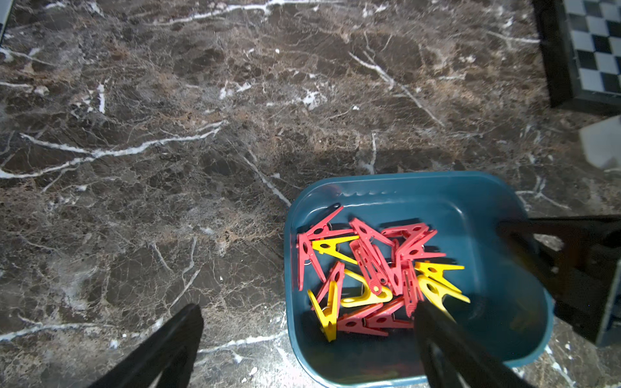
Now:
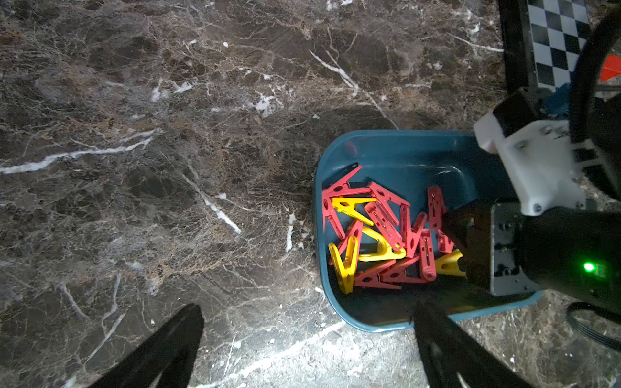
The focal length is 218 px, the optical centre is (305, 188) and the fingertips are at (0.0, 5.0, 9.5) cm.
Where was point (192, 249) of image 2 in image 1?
[252, 219]
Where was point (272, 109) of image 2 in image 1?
[317, 102]
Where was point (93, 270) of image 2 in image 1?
[176, 233]
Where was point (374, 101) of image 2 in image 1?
[409, 93]
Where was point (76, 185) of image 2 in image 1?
[164, 165]
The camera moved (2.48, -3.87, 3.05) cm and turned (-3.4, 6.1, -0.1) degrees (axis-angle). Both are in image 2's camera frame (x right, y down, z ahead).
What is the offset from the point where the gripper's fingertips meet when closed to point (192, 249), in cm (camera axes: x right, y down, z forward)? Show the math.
Same point in image 1: (252, 219)
Lens distortion: small
With the camera's turn undone = (252, 219) rotated by (3.4, -6.1, 0.1) degrees = (227, 207)
Shift in y = 207 − 249 = -42 px
Pixels from centre = 207 − 188 = 19 px
Depth = (focal length × move down − pixels from centre × move ahead) / shift = (218 × (-3.87) − 19 × 3.05) / (-42) = (-843.66 − 57.95) / (-42) = -901.61 / (-42) = 21.5 cm
Right of the camera ≈ -11.1 cm
Down from the camera ≈ 5.7 cm
From the fingertips = (right, down, depth) − fingertips = (-11.1, 5.7, 21.5) − (0.0, 5.0, 9.5) = (-11.1, 0.7, 12.0) cm
Between the fingers? no
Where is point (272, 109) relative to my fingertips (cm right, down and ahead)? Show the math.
Same point in image 1: (317, 102)
Lens distortion: small
With the camera's turn undone = (317, 102) rotated by (3.4, -6.1, 0.1) degrees = (294, 87)
Shift in x = 294 − 272 = 22 px
Pixels from centre = 294 − 305 = -11 px
Depth = (focal length × move right − pixels from centre × move ahead) / shift = (218 × 2.48 − (-11) × 3.05) / 22 = (540.64 − (-33.55)) / 22 = 574.19 / 22 = 26.1 cm
Right of the camera ≈ -3.9 cm
Down from the camera ≈ -8.9 cm
From the fingertips = (right, down, depth) − fingertips = (-3.9, -8.9, 26.1) − (0.0, 5.0, 9.5) = (-3.9, -13.9, 16.6) cm
Between the fingers? no
